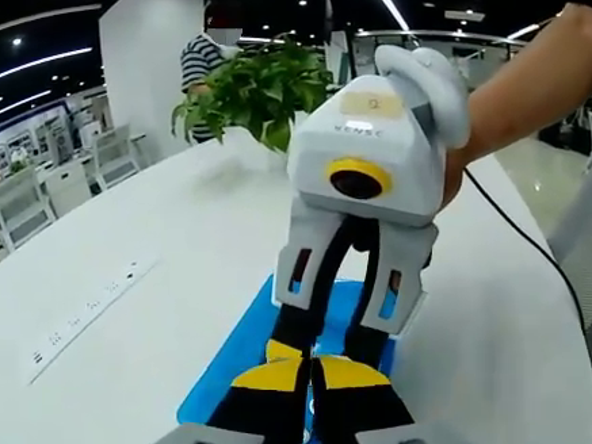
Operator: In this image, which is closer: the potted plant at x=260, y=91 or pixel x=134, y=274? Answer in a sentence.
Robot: From the camera's viewpoint, the closer of the potted plant at x=260, y=91 and pixel x=134, y=274 is pixel x=134, y=274.
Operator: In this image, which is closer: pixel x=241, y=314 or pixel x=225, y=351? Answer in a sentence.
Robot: From the camera's viewpoint, the closer of pixel x=241, y=314 and pixel x=225, y=351 is pixel x=225, y=351.
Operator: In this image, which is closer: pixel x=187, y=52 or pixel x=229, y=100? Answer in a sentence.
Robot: From the camera's viewpoint, the closer of pixel x=187, y=52 and pixel x=229, y=100 is pixel x=229, y=100.
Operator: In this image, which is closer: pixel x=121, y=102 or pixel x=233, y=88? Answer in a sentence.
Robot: From the camera's viewpoint, the closer of pixel x=121, y=102 and pixel x=233, y=88 is pixel x=233, y=88.
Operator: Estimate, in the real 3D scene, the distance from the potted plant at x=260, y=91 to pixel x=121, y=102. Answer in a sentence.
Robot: The estimated distance from pixel x=121, y=102 to the potted plant at x=260, y=91 is 3162 millimetres.
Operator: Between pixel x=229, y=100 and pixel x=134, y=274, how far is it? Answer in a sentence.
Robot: In the real scene, pixel x=134, y=274 and pixel x=229, y=100 are separated by 420 millimetres, point to point.
